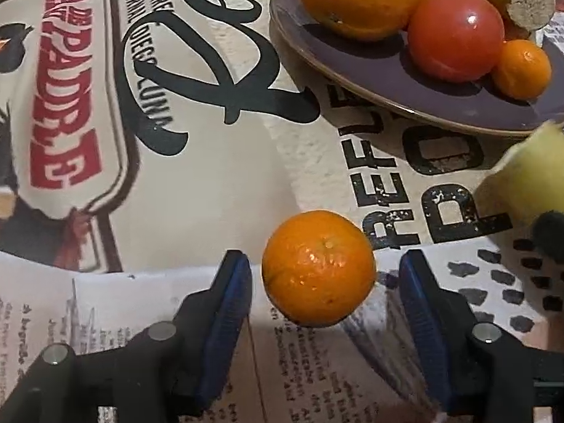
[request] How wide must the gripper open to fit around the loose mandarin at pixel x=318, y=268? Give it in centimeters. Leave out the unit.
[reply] 3.6
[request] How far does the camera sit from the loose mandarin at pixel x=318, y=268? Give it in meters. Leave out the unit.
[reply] 0.107
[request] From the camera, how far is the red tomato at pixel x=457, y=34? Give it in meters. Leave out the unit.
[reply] 0.164
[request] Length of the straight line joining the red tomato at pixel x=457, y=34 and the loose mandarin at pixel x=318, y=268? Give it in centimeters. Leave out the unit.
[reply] 12.5
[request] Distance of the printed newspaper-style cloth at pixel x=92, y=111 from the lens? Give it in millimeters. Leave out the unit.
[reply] 159
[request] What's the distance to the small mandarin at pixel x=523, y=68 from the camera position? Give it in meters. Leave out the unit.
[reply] 0.172
